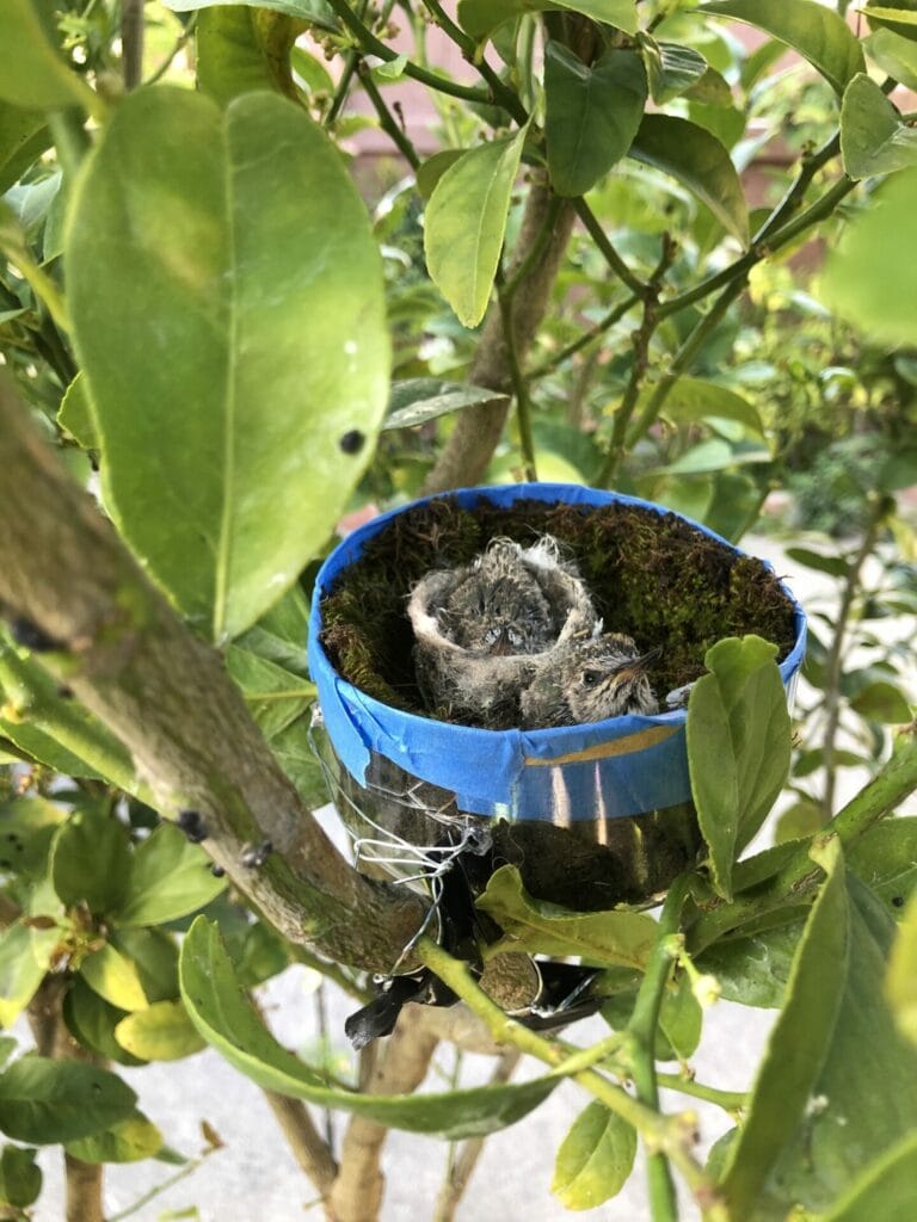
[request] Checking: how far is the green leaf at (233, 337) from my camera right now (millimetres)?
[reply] Around 244 mm.
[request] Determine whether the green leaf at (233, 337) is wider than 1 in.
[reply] Yes.
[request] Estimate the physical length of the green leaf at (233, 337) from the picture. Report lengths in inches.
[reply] Around 3.6 in.
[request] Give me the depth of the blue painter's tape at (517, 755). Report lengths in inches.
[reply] Around 11.9 in.
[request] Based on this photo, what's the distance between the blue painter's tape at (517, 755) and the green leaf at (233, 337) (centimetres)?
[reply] Around 11.1 cm.
